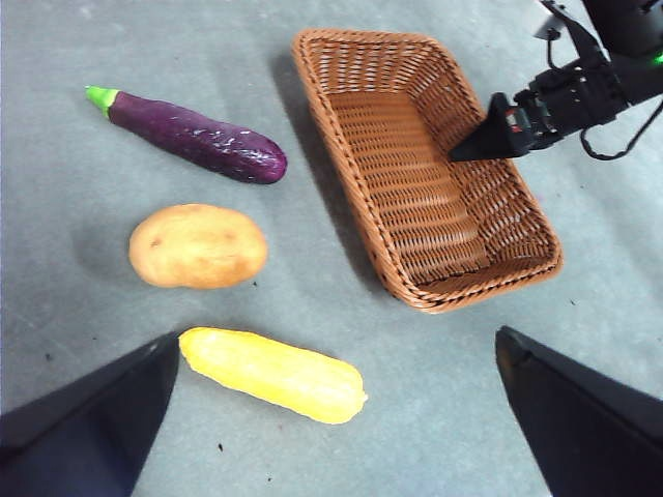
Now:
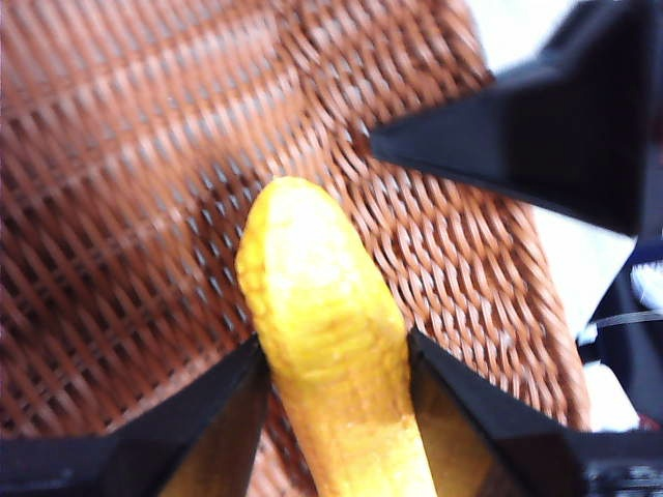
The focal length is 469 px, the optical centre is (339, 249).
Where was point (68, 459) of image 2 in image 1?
on the gripper
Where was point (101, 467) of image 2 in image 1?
on the gripper
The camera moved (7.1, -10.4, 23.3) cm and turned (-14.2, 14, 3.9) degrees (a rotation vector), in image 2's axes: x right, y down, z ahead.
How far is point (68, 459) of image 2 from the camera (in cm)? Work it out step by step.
Same point in image 1: it moves with the camera, so can't triangulate
Depth ≈ 7.9 cm
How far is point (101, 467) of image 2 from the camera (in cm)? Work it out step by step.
Same point in image 1: it moves with the camera, so can't triangulate
Depth ≈ 8.2 cm
